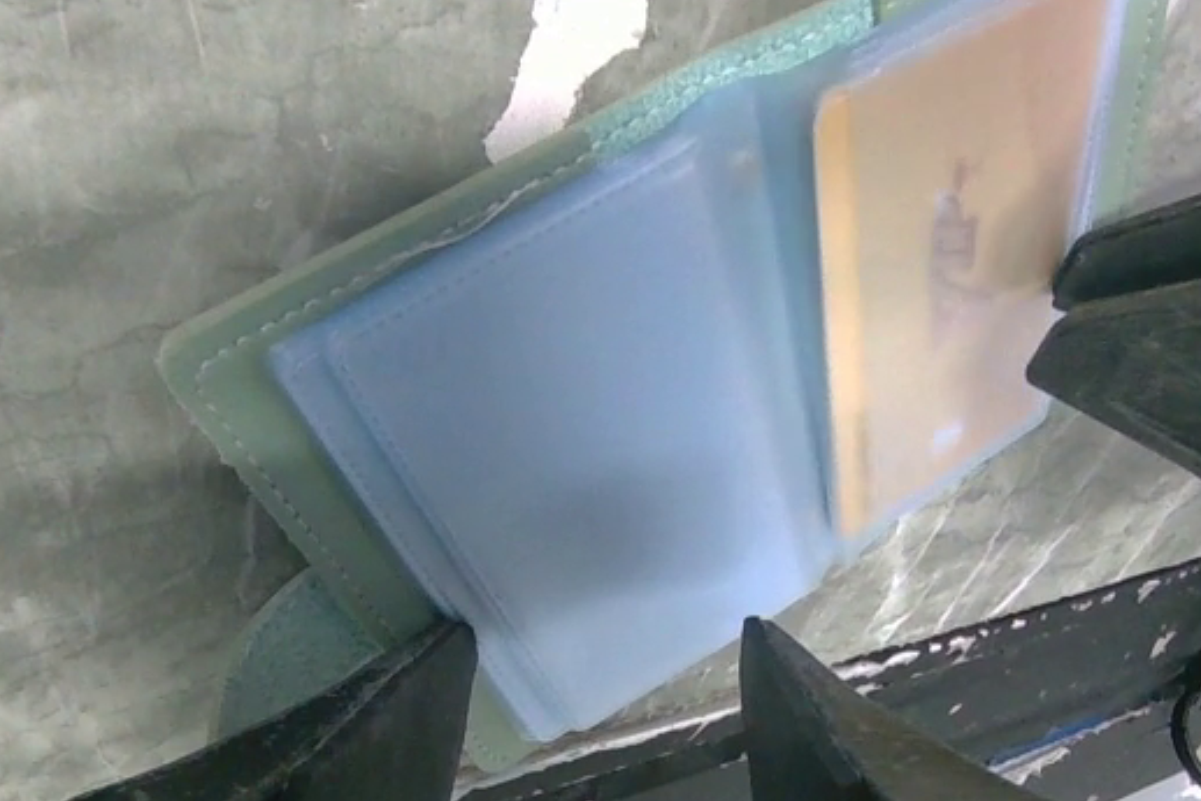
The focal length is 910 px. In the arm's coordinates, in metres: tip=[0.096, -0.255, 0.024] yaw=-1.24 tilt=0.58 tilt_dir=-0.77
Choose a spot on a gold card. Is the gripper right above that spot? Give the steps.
Gold card: at (948, 152)
Going straight down, the gripper lands at: (619, 616)
Error right in the image ≈ 0.056 m
Error up in the image ≈ 0.068 m
Image right, in the arm's axes = (cos(yaw), sin(yaw)) = (cos(-1.24), sin(-1.24)) = (0.325, -0.946)
Image up, in the arm's axes = (-sin(yaw), cos(yaw)) = (0.946, 0.325)
Move = error right * image right + error up * image up = 0.056 * (0.325, -0.946) + 0.068 * (0.946, 0.325) = (0.083, -0.031) m
Goal = tip + move = (0.096, -0.255) + (0.083, -0.031) = (0.179, -0.286) m
Distance to move = sqrt(0.083^2 + (-0.031)^2) = 0.089 m
Lined up (within 0.02 m)? 0.089 >= 0.02, so no
